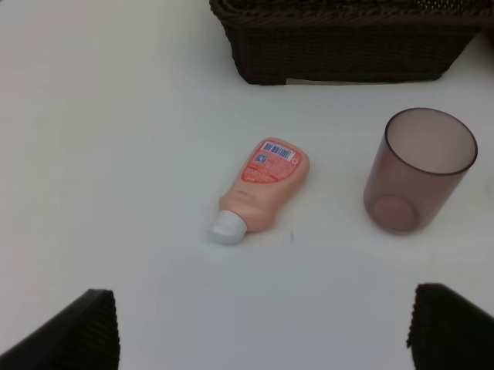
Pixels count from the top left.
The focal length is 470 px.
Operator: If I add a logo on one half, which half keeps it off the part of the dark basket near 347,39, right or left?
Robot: Left.
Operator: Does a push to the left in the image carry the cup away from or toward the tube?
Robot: Toward.
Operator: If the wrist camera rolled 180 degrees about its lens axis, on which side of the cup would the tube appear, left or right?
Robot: Right.
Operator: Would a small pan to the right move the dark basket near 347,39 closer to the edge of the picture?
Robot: No.
